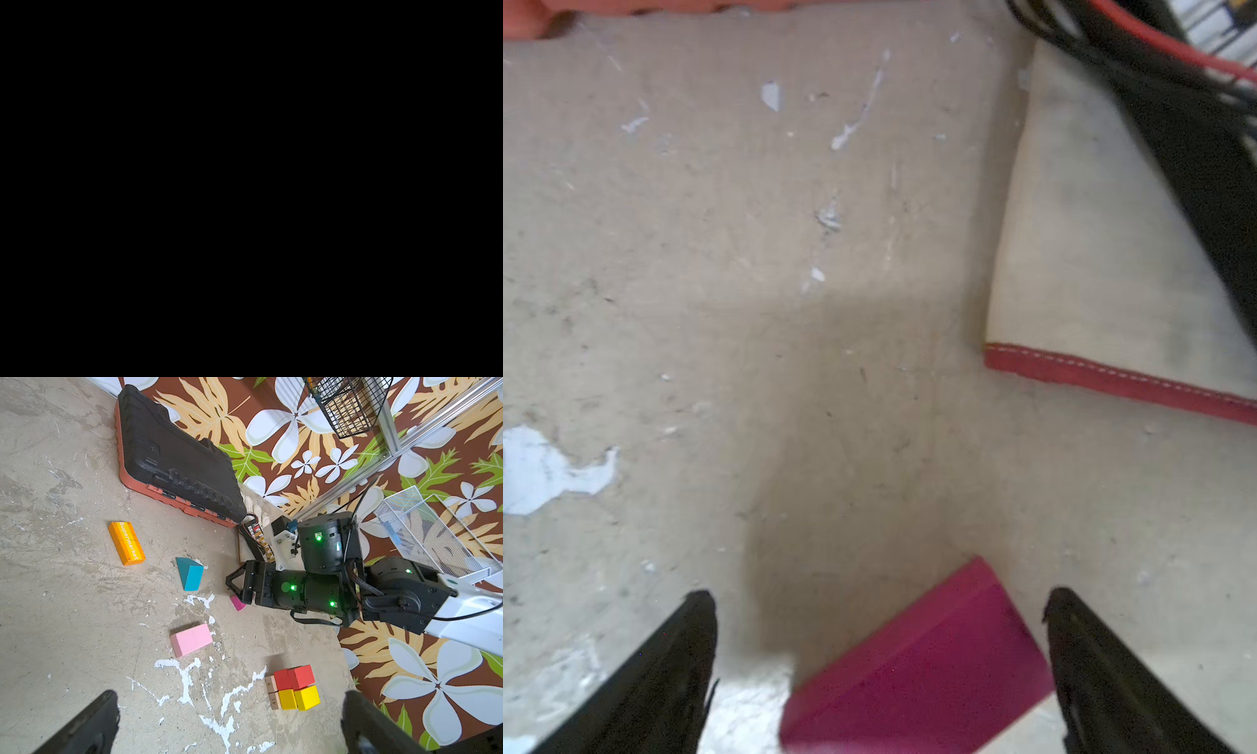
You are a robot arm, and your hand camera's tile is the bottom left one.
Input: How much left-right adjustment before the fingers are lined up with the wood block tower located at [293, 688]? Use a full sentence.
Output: The side-to-side move that centers the gripper on the wood block tower located at [293, 688] is 4.3in to the right.
